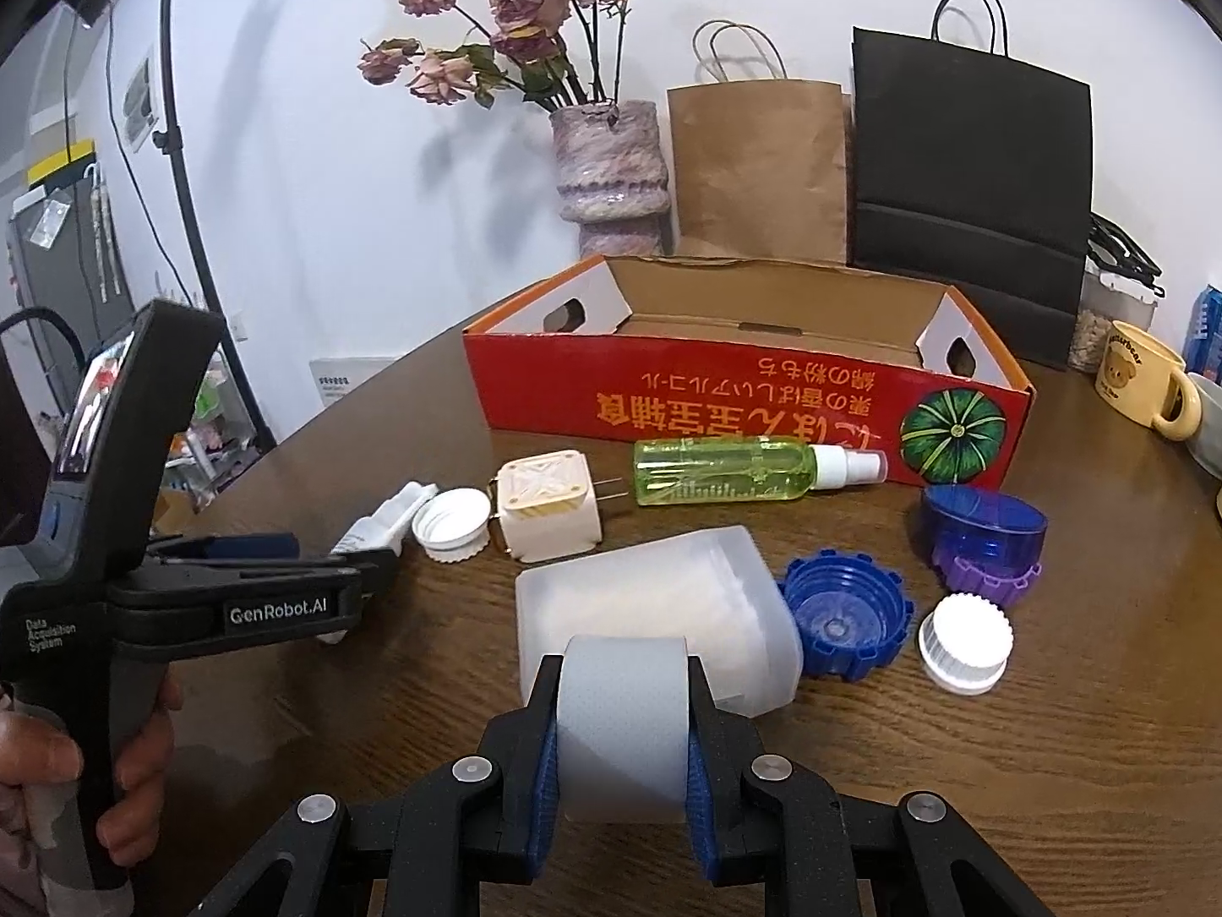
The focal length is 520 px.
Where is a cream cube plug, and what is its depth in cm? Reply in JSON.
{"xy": [549, 511], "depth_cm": 22.0}
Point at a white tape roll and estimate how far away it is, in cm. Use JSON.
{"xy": [621, 714], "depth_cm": 9.1}
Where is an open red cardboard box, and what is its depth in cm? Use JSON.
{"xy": [714, 393], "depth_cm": 26.1}
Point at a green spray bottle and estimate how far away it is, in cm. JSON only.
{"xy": [731, 469], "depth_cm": 23.7}
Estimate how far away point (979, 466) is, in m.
0.226
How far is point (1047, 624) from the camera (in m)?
0.173
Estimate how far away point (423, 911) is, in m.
0.045
